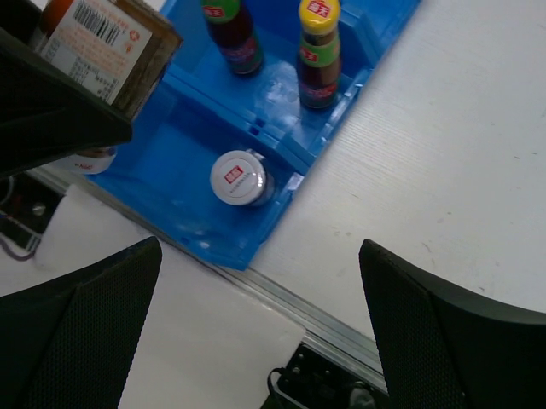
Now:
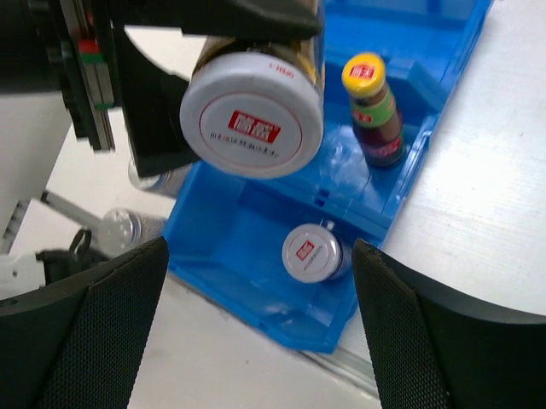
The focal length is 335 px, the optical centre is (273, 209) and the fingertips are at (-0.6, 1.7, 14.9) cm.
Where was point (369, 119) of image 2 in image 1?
[314, 59]
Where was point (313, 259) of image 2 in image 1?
[240, 184]
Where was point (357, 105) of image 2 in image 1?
[307, 42]
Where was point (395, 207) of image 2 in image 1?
[319, 148]
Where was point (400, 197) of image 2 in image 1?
[325, 139]
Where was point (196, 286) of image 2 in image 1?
[116, 196]
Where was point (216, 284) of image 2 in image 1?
[137, 196]
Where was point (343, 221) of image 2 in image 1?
[274, 152]
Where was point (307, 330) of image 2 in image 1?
[225, 248]
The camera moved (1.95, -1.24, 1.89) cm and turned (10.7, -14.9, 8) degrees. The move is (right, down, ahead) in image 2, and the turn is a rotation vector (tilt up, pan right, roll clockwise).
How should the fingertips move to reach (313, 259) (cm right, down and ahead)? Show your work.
Same point in image 1: (240, 184)
Lens distortion: small
Corrected for the turn = (240, 184) rotated by (-10.7, 14.9, -8) degrees = (329, 246)
Shift in x = 329 - 313 = 16 px
Pixels from centre = 329 - 273 = 56 px
Depth = (focal length · move right - pixels from centre · move ahead) / shift = (335 · 1.95 - 56 · 1.89) / 16 = (653.25 - 105.84) / 16 = 547.41 / 16 = 34.2 cm
Right of the camera = (x - centre x) · depth / focal length = (313 - 273) · 34.2 / 335 = 4.1 cm
Down from the camera = (y - centre y) · depth / focal length = (259 - 209) · 34.2 / 335 = 5.1 cm
Offset = (right, down, depth) - fingertips = (4.1, 5.1, 34.2) - (-0.6, 1.7, 14.9) = (4.7, 3.4, 19.3) cm
Would closing now pinch that exact spot? no
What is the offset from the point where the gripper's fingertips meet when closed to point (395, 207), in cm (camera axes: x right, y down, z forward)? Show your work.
Same point in image 1: (319, 148)
Lens distortion: small
Corrected for the turn = (319, 148) rotated by (-10.7, 14.9, -8) degrees = (406, 197)
Shift in x = 406 - 395 = 11 px
Pixels from centre = 406 - 273 = 133 px
Depth = (focal length · move right - pixels from centre · move ahead) / shift = (335 · 1.95 - 133 · 1.89) / 11 = (653.25 - 251.37) / 11 = 401.88 / 11 = 36.5 cm
Right of the camera = (x - centre x) · depth / focal length = (395 - 273) · 36.5 / 335 = 13.3 cm
Down from the camera = (y - centre y) · depth / focal length = (207 - 209) · 36.5 / 335 = -0.2 cm
Offset = (right, down, depth) - fingertips = (13.3, -0.2, 36.5) - (-0.6, 1.7, 14.9) = (13.9, -1.9, 21.6) cm
Would closing now pinch that exact spot? no
